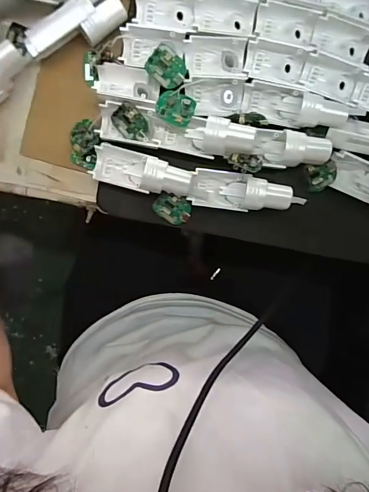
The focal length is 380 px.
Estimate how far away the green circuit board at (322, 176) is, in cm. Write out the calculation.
Opposite edges: (306, 179), (337, 172)
Physical size ≈ 3.0 cm
Size in pixels = √((337 - 306)² + (179 - 172)²) = 32 px
Depth = focal length × physical size / size in pixels = 380 × 3.0 / 32 = 35.6 cm
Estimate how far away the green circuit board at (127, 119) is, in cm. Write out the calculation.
Opposite edges: (118, 107), (146, 139)
Physical size ≈ 3.9 cm
Size in pixels = √((146 - 118)² + (139 - 107)²) = 43 px
Depth = focal length × physical size / size in pixels = 380 × 3.9 / 43 = 34.5 cm
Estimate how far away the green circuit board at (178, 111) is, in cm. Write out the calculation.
Opposite edges: (158, 99), (193, 116)
Physical size ≈ 3.5 cm
Size in pixels = √((193 - 158)² + (116 - 99)²) = 39 px
Depth = focal length × physical size / size in pixels = 380 × 3.5 / 39 = 34.1 cm
